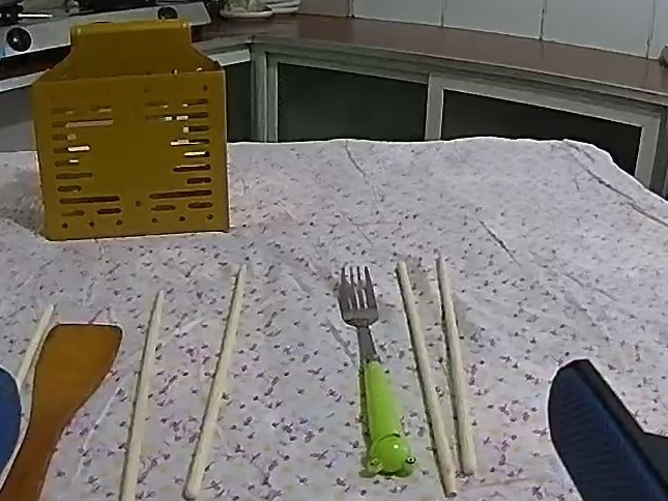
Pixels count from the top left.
Between the yellow utensil holder at pixel (132, 112) and the wooden spatula at pixel (74, 360), the one more in the foreground is the wooden spatula.
The estimated width of the yellow utensil holder at pixel (132, 112) is 15.0 cm.
Going straight from the wooden spatula at pixel (74, 360) to the yellow utensil holder at pixel (132, 112) covers 20.8 cm.
